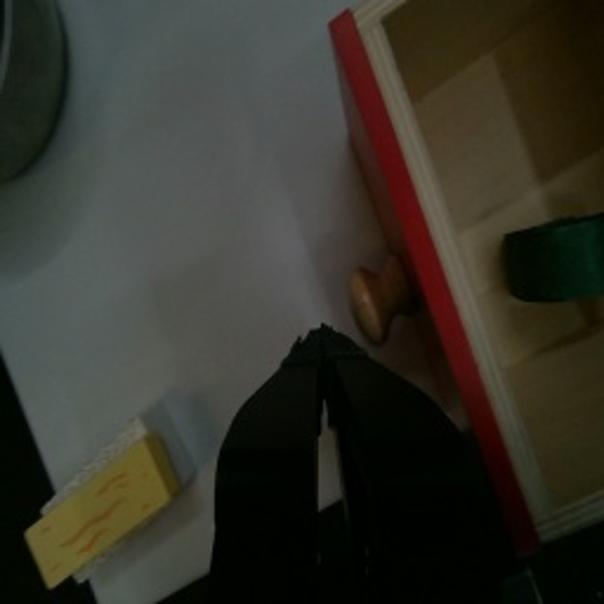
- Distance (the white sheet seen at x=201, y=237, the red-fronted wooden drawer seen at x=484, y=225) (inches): 5.9
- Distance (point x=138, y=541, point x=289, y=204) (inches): 6.7
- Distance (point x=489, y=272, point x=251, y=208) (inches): 4.9
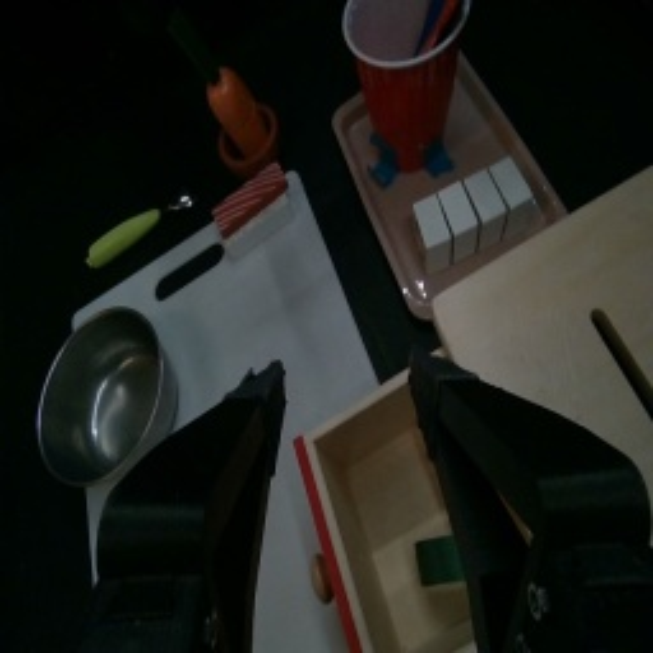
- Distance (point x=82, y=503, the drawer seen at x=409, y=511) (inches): 11.9
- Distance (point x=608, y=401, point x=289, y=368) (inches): 9.7
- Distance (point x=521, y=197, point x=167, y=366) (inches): 13.1
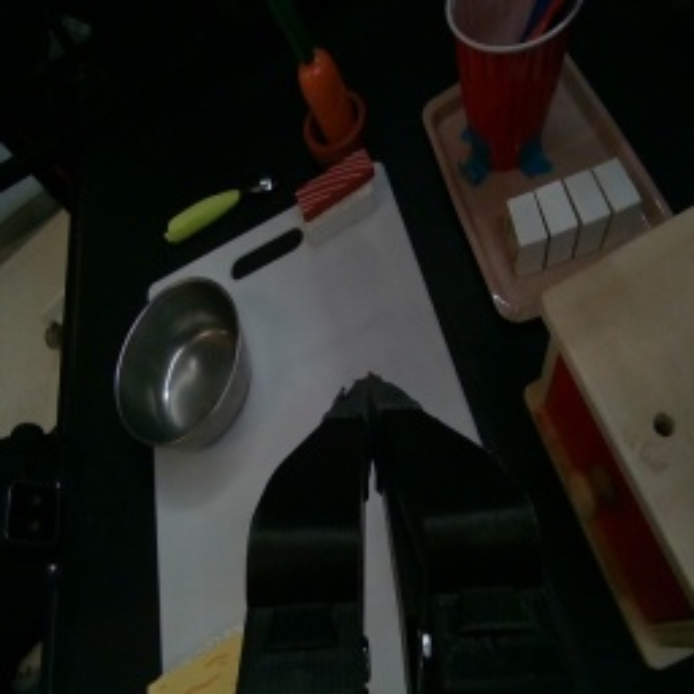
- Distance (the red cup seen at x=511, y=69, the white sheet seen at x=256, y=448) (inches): 12.4
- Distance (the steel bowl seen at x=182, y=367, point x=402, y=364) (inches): 8.8
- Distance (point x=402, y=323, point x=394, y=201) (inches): 4.4
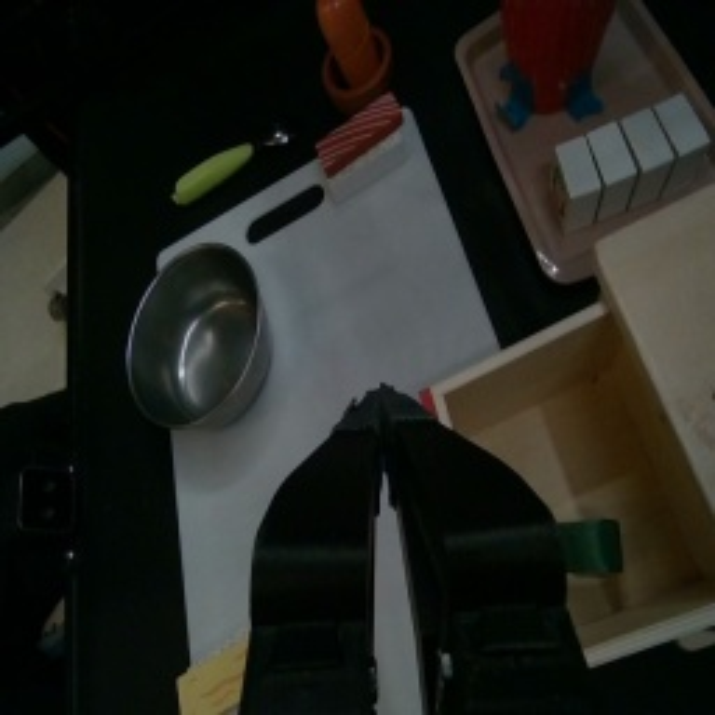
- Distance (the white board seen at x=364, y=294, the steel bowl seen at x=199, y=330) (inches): 6.4
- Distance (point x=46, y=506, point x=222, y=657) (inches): 8.1
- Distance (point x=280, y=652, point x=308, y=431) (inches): 11.4
